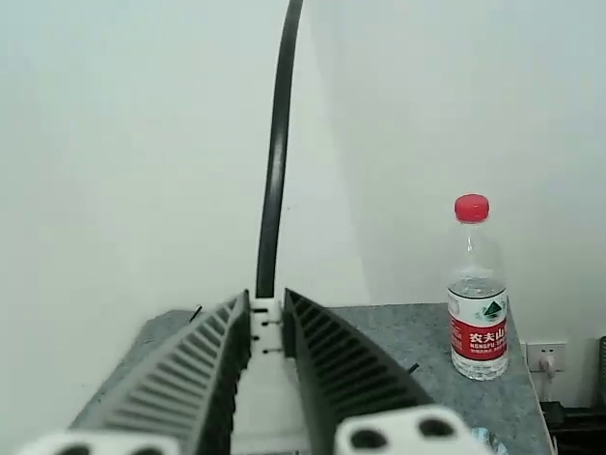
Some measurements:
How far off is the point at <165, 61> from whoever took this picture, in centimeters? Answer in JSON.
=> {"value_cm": 53.9}
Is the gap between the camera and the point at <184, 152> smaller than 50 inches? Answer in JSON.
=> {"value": true}
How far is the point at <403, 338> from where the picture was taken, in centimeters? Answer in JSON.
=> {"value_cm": 56.2}
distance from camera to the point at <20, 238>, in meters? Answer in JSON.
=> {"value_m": 0.554}
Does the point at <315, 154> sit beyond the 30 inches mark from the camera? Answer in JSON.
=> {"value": false}
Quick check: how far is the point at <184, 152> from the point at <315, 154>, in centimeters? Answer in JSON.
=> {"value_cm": 18.0}
